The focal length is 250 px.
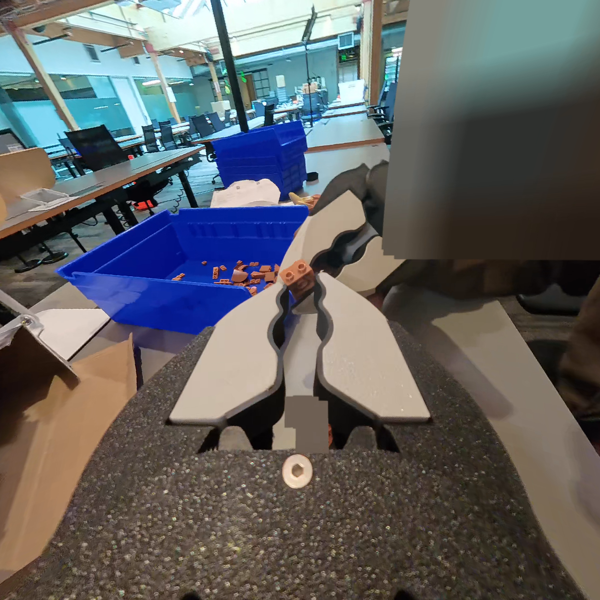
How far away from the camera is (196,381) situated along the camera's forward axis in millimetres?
73

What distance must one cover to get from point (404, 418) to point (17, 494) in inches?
13.35

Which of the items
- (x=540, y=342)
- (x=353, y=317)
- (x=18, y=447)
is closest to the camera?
(x=353, y=317)

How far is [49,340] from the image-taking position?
1.227ft

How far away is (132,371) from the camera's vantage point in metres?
0.283

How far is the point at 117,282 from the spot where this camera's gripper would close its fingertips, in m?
0.265

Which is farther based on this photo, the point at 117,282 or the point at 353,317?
the point at 117,282

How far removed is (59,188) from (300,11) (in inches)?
231.65

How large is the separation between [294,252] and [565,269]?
1.127 feet

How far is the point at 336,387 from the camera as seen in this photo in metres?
0.071

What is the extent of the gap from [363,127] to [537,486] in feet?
7.995

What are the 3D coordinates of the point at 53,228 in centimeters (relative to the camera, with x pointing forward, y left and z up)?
(148.8, 145.4, 42.0)

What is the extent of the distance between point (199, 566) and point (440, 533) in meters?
0.039

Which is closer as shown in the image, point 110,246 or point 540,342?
point 110,246

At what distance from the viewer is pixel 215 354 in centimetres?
8.1

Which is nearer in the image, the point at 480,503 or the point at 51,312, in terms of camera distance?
the point at 480,503

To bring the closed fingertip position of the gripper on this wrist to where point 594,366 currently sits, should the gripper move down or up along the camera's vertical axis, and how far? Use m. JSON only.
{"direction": "down", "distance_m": 0.077}

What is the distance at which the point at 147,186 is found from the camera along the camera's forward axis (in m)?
2.179

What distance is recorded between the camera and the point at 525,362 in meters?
0.251

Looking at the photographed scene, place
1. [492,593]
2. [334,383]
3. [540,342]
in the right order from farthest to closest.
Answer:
[540,342] > [334,383] > [492,593]

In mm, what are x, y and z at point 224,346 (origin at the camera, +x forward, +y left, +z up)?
(84, 25, -15)

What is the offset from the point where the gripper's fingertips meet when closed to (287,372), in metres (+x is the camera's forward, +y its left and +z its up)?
(0.136, 0.012, -0.090)

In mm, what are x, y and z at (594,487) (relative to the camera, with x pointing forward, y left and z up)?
(174, -203, -129)

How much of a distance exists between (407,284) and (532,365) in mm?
163

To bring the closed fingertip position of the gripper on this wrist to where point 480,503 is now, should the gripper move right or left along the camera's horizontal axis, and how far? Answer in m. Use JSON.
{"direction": "right", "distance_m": 0.035}

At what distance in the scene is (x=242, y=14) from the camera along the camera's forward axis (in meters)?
4.953

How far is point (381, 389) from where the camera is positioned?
7.0 cm
